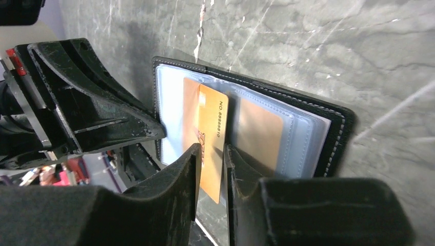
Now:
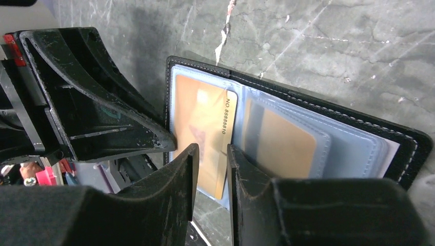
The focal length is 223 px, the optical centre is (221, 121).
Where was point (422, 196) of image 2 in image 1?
[352, 155]
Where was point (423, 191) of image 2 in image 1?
[353, 152]
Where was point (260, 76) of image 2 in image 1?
[229, 69]
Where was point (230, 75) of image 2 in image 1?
[206, 70]
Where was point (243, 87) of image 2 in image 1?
[218, 81]
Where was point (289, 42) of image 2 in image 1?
[246, 38]
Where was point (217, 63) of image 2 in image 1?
[196, 62]
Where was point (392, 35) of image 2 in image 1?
[315, 25]
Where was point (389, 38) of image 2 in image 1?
[314, 28]
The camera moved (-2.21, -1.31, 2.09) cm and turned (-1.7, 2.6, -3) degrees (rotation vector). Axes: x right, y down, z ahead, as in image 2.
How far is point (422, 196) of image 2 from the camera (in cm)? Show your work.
In image 1: (352, 155)
Lens distortion: small
Without the rotation = (352, 155) rotated by (1.7, -2.6, 3) degrees = (336, 154)
Shift in x = 336 − 422 = -86 px
Pixels from centre = 336 − 221 = 115 px
Depth = (focal length × move right − pixels from centre × move ahead) / shift = (223 × (-2.21) − 115 × 2.09) / (-86) = (-492.83 − 240.35) / (-86) = -733.18 / (-86) = 8.5 cm
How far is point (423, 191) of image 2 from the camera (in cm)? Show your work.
In image 1: (353, 152)
Lens distortion: small
Without the rotation = (353, 152) rotated by (1.7, -2.6, 3) degrees = (338, 151)
Shift in x = 338 − 423 = -85 px
Pixels from centre = 338 − 221 = 117 px
Depth = (focal length × move right − pixels from centre × move ahead) / shift = (223 × (-2.21) − 117 × 2.09) / (-85) = (-492.83 − 244.53) / (-85) = -737.36 / (-85) = 8.7 cm
